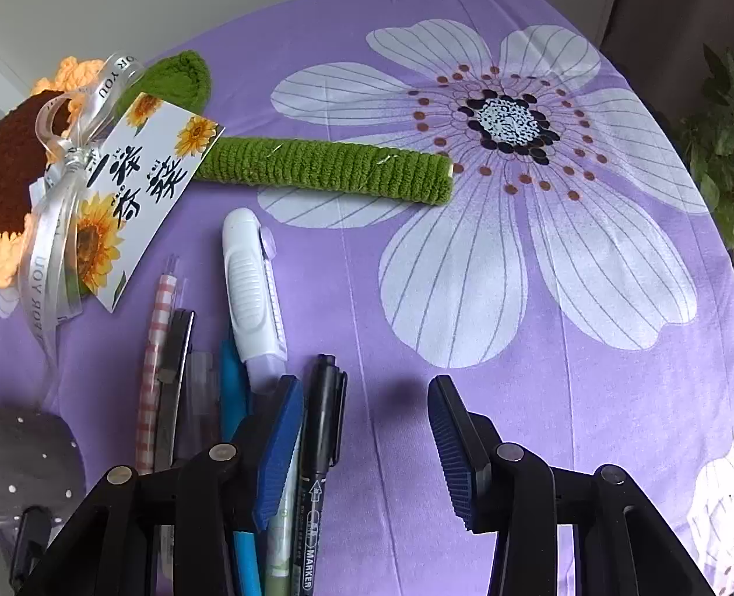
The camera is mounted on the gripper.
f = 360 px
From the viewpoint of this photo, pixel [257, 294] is 13 cm away.
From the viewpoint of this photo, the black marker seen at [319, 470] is 12 cm away.
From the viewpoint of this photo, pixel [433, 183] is 14 cm away.
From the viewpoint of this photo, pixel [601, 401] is 12 cm away.
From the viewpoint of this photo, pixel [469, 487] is 7 cm away.
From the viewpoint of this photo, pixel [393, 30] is 20 cm away.
